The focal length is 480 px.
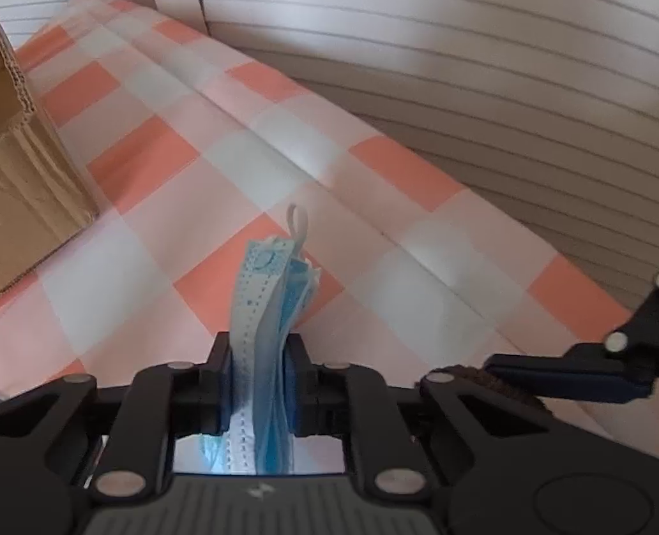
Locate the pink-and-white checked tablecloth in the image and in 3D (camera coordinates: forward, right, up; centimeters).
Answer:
[201, 135], at (25.9, -7.3, 7.6)

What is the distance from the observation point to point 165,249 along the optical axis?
0.725 ft

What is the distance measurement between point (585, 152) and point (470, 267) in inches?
8.18

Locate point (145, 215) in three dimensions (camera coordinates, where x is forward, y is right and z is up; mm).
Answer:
(232, -94, 26)

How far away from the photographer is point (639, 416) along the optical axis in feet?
0.54

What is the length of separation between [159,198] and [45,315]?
0.09m

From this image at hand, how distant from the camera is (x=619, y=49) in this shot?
0.25 meters

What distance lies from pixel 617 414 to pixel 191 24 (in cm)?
42.0

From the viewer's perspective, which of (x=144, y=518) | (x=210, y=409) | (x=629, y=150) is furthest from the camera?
(x=629, y=150)

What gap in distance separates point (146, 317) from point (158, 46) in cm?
22.9

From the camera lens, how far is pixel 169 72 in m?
0.30

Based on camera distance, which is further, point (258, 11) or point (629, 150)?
point (258, 11)

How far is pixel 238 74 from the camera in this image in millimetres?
286

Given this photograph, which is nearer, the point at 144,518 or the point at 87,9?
the point at 144,518

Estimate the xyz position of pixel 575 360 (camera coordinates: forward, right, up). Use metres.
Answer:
(0.133, 0.078, -0.030)

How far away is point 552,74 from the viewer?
289 millimetres

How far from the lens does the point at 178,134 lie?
0.859 ft

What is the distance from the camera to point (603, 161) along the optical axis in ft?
1.07
